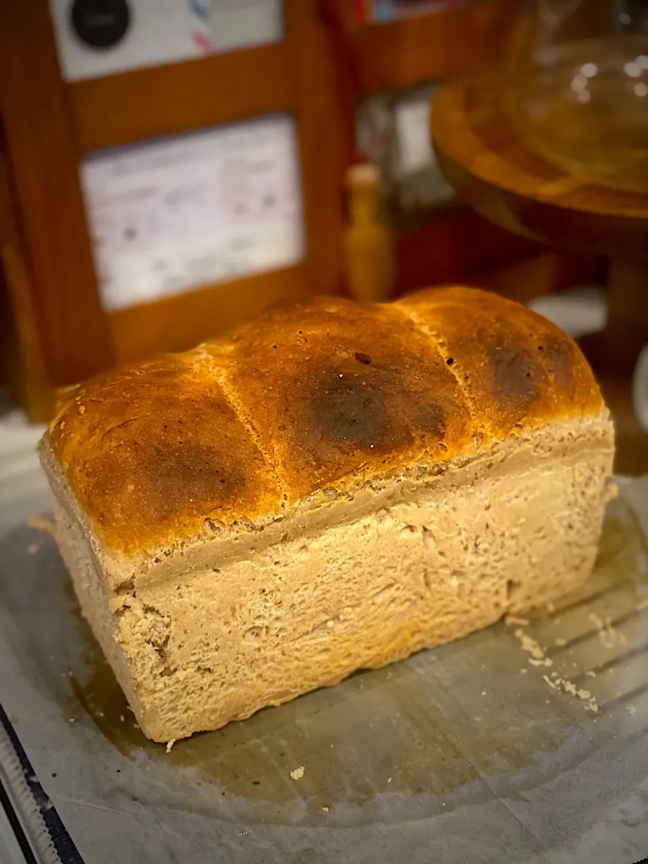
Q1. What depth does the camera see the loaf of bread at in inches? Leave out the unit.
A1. 19.0

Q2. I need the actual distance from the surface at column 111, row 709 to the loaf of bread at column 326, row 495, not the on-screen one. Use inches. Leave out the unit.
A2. 4.5

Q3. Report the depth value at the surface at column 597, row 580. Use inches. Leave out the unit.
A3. 22.2

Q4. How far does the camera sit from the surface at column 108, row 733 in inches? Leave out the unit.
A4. 20.0

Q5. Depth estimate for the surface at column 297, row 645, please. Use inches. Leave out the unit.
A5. 20.0

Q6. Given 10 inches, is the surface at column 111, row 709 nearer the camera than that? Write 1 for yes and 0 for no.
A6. 0

